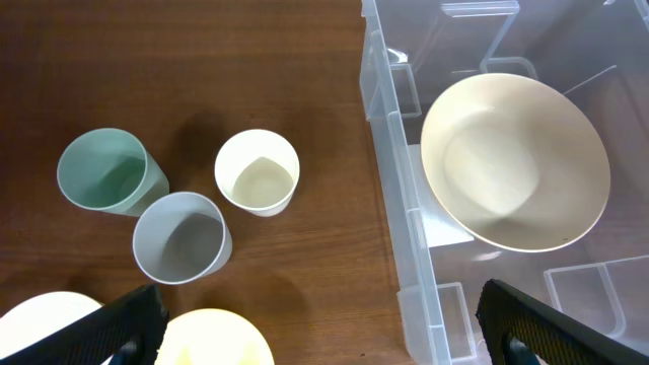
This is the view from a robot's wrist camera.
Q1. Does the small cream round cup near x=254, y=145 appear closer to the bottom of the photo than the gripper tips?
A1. No.

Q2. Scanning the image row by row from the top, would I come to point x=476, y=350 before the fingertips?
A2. No.

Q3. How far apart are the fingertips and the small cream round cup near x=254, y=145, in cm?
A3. 25.3 centimeters from the fingertips.

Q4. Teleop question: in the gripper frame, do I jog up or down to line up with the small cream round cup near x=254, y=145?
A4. Move down.

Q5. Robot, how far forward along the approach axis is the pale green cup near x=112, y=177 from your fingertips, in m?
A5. 0.245 meters in the pointing direction.

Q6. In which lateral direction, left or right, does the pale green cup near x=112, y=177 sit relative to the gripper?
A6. I'd say left.

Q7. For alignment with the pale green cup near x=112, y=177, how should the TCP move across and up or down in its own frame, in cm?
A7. It's 22.9 centimeters to the left and 7.6 centimeters down in the gripper's frame.

